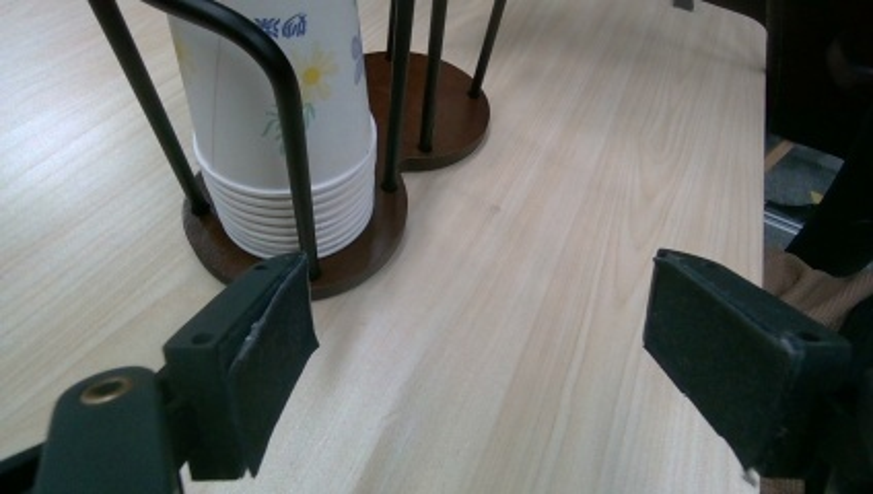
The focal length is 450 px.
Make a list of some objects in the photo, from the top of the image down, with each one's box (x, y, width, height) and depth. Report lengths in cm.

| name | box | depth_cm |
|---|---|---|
| white paper cup | [169, 0, 202, 191] | 13.6 |
| brown wooden cup holder | [91, 0, 413, 298] | 23.2 |

